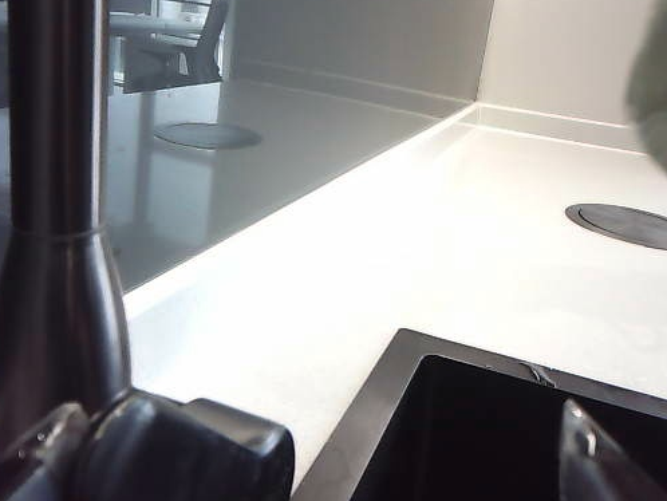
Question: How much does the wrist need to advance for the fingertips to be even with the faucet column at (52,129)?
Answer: That'd be 8.2 centimetres.

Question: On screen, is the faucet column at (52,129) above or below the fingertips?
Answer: In the frame, the faucet column at (52,129) is above the fingertips.

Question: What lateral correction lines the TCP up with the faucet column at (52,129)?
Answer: Roughly 7.7 centimetres left.

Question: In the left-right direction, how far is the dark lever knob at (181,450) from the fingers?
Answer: Approximately 3.0 centimetres left.

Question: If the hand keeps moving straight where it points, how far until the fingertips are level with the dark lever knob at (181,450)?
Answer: Estimated 1.4 centimetres.

